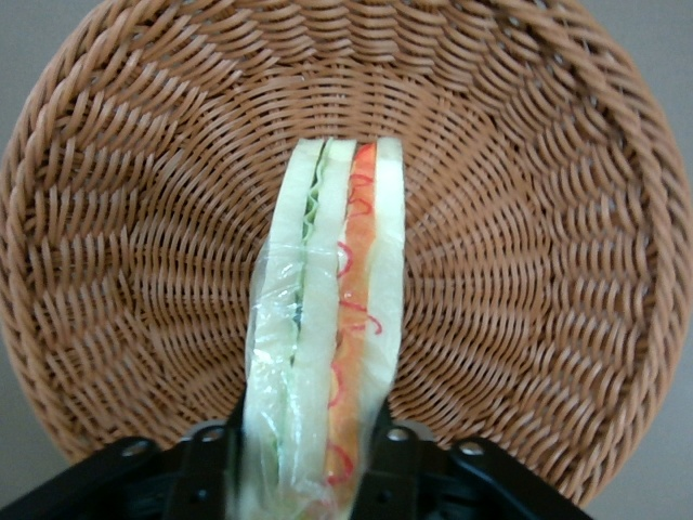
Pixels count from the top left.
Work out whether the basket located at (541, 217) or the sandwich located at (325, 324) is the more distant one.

basket

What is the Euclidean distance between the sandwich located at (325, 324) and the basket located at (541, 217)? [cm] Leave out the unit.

14

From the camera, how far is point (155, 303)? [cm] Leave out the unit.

22

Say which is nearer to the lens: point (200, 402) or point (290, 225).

point (290, 225)

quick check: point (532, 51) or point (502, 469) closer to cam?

point (502, 469)

